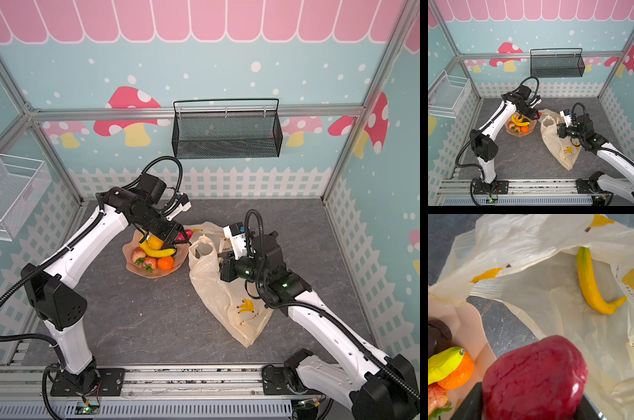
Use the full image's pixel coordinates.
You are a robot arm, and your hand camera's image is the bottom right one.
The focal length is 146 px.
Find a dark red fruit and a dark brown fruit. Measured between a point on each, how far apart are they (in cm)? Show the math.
Dark red fruit: at (534, 384), depth ≈ 6.9 cm
Dark brown fruit: at (429, 338), depth ≈ 22.1 cm
Difference across the image ≈ 15.0 cm
Depth difference = 22.1 - 6.9 = 15.2 cm
Total distance = sqrt(difference across the image^2 + depth difference^2) = sqrt(15.0^2 + 15.2^2) = 21.4 cm
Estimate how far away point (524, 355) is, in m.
0.08
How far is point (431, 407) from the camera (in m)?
0.22
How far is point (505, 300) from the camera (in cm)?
31.3
